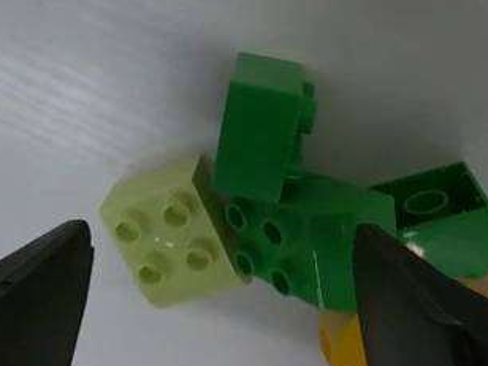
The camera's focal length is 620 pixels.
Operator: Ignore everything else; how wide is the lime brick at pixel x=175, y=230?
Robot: That'd be about 3.3 cm.
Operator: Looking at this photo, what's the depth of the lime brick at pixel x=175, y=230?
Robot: Looks like 18.4 cm.
